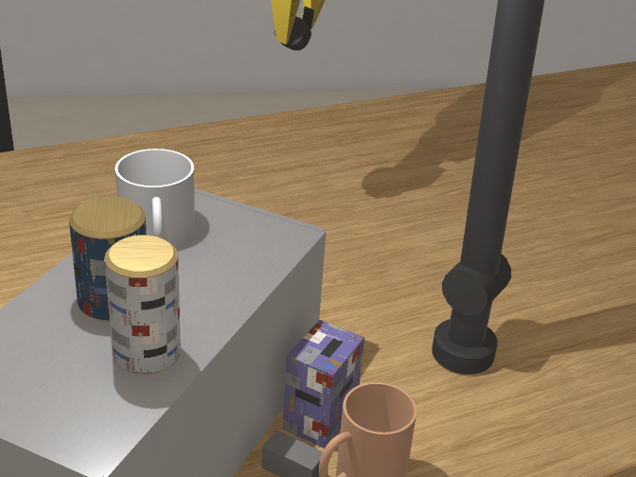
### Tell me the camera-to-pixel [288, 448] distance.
Approximately 107.4 cm.

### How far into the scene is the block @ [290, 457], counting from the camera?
It's 106.2 cm away.

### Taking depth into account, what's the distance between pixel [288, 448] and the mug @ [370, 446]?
I'd say 11.4 cm.

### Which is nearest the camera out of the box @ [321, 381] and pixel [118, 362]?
Pixel [118, 362] is closer to the camera.

